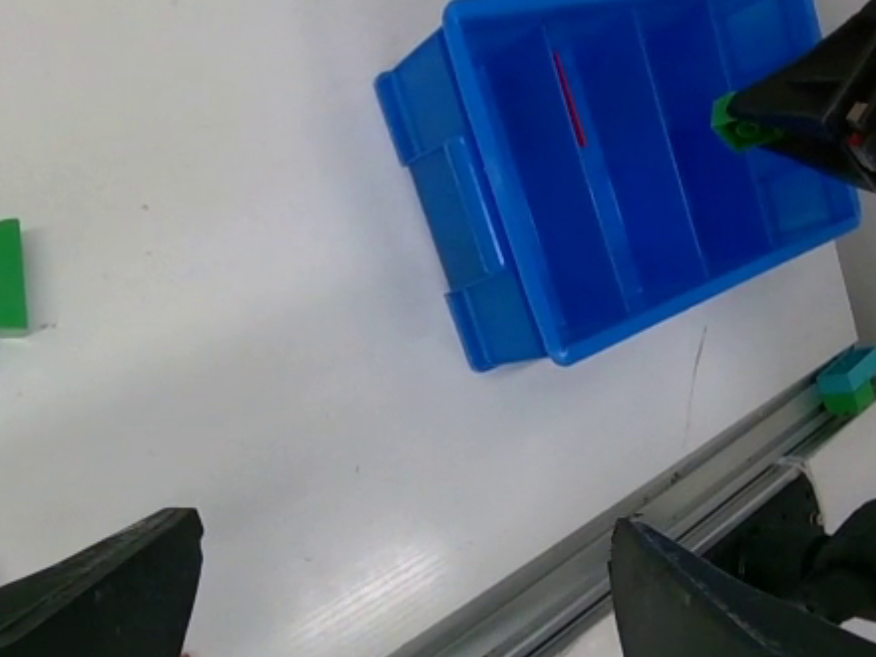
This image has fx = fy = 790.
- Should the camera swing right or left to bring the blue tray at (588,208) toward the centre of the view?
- Right.
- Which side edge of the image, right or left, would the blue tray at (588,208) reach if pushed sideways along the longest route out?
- Left.
